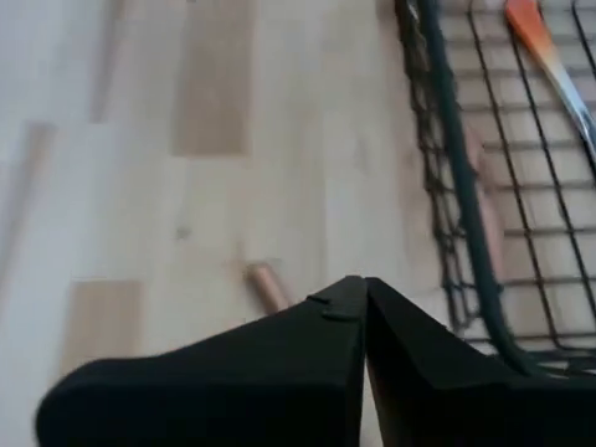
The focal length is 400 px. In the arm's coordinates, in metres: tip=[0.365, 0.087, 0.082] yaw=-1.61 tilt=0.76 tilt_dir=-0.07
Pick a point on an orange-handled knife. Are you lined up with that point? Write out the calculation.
Orange-handled knife: at (574, 106)
Where the gripper would land if lowered vertically: (341, 341)
Offset right in the image: about 0.149 m
Offset up in the image: about 0.145 m
Image right, in the arm's axes = (cos(yaw), sin(yaw)) = (cos(-1.61), sin(-1.61)) = (-0.039, -0.999)
Image up, in the arm's axes = (-sin(yaw), cos(yaw)) = (0.999, -0.039)
Move = offset right * image right + offset up * image up = 0.149 * (-0.039, -0.999) + 0.145 * (0.999, -0.039) = (0.139, -0.155) m
New position = tip + move = (0.365, 0.087) + (0.139, -0.155) = (0.504, -0.068) m
Distance to move = sqrt(0.139^2 + (-0.155)^2) = 0.208 m
Lined up (within 0.02 m)? 0.208 >= 0.02, so no
